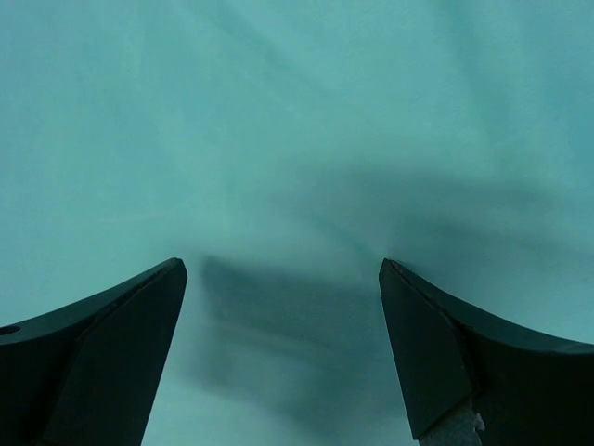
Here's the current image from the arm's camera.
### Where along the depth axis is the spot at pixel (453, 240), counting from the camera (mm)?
142 mm

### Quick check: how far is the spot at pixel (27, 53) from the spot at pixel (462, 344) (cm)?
20.8 cm

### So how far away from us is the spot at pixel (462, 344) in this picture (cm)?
7.8 cm

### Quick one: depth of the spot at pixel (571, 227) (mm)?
133 mm

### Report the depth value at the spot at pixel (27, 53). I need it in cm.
16.3 cm

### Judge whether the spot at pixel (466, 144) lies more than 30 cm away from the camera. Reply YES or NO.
NO

